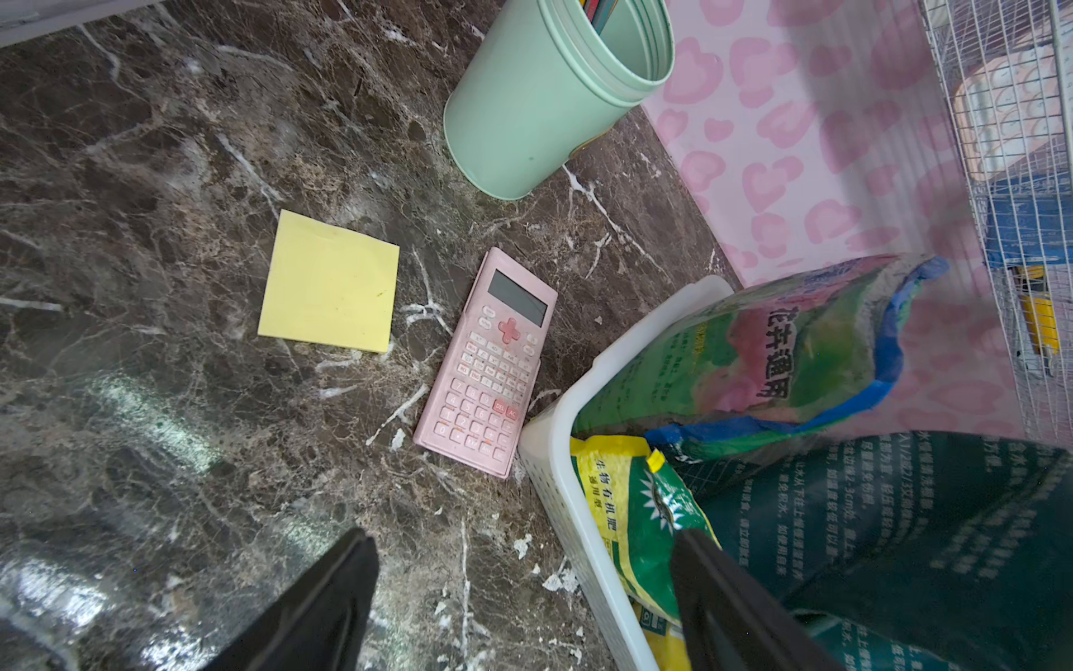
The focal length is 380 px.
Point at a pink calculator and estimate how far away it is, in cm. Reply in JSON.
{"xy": [485, 362], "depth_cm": 29.5}
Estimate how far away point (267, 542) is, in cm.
21.5
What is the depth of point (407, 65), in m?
0.314
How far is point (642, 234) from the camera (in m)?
0.470
